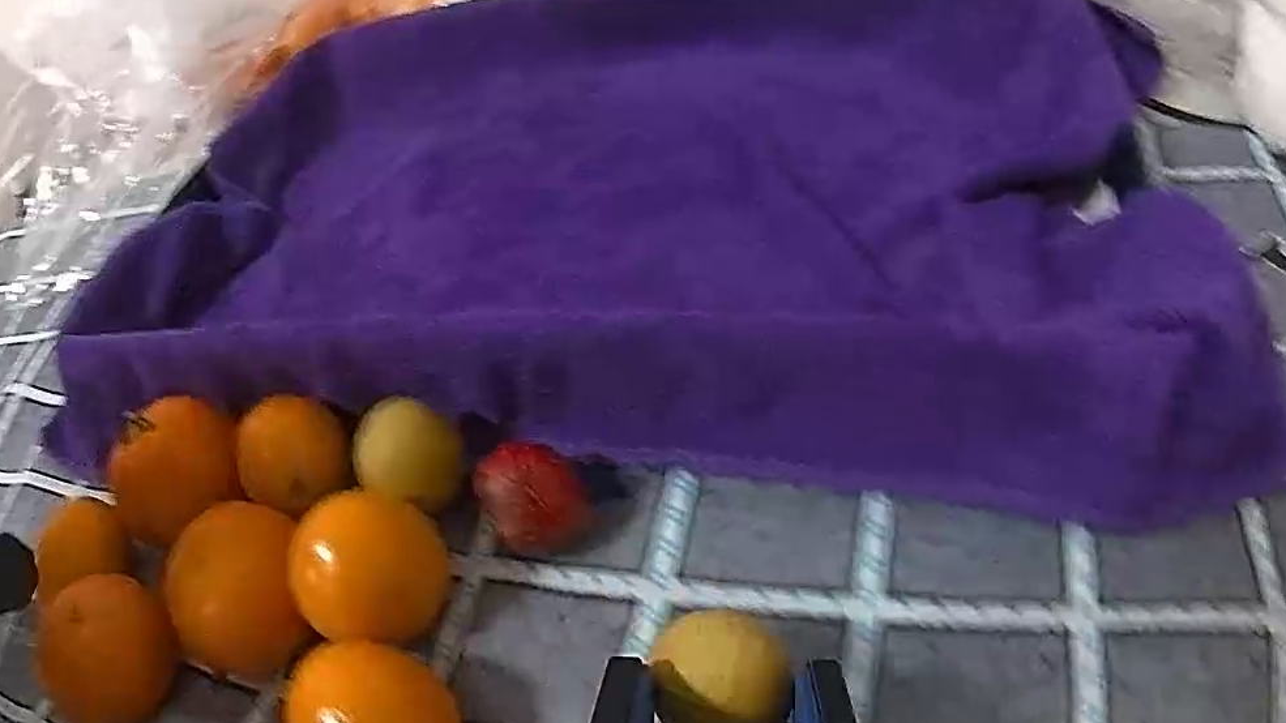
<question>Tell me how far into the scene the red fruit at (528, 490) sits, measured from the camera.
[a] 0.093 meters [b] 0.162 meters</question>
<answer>b</answer>
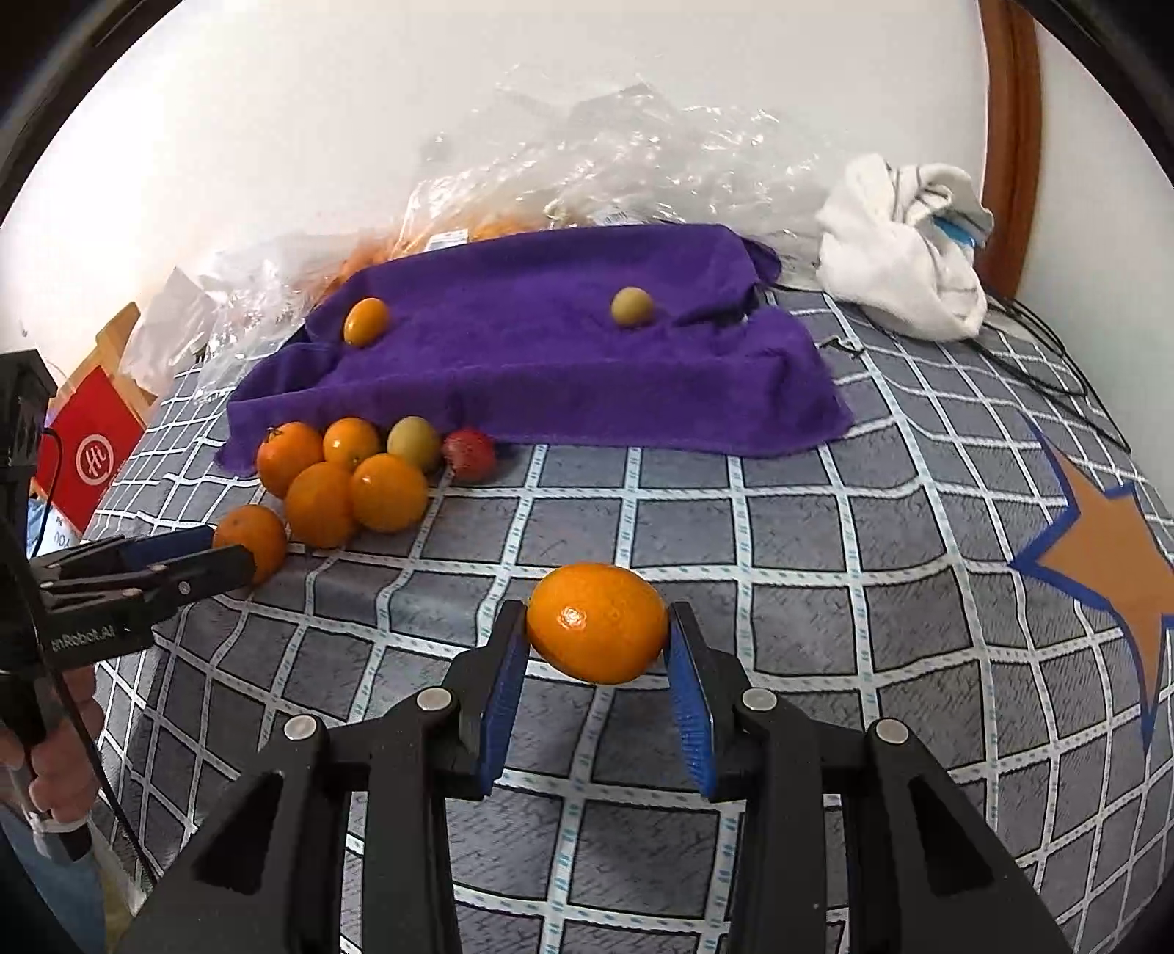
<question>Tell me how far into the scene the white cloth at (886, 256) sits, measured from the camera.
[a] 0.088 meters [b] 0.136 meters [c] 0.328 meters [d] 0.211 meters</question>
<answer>d</answer>
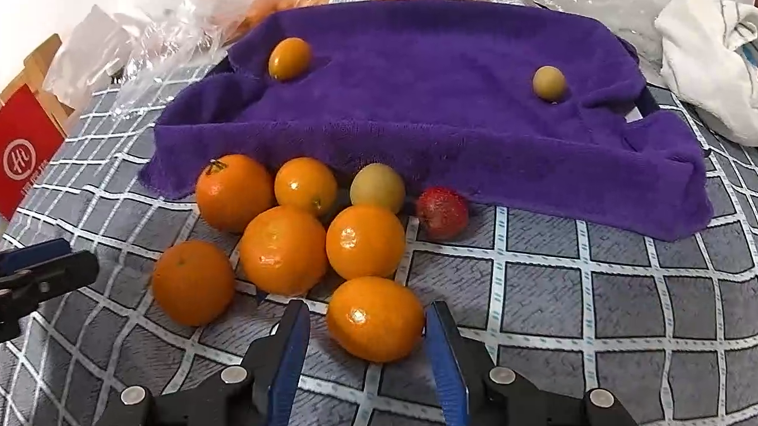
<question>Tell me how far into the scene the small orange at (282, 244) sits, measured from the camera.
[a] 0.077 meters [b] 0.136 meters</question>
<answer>b</answer>
